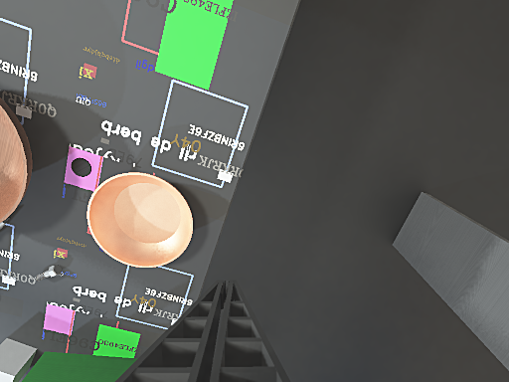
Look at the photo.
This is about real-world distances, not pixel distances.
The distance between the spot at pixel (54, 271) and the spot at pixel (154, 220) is 0.14 m.
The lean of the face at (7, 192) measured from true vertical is 44 deg.
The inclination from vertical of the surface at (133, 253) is 36 deg.
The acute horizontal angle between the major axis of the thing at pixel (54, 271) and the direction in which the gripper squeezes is 25 deg.
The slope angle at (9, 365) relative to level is 90 deg.
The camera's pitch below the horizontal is 71 deg.
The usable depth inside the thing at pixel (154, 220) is 0.02 m.
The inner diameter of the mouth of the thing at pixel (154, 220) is 0.11 m.
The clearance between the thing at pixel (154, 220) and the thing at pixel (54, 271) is 0.09 m.
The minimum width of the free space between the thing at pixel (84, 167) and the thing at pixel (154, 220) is 0.03 m.
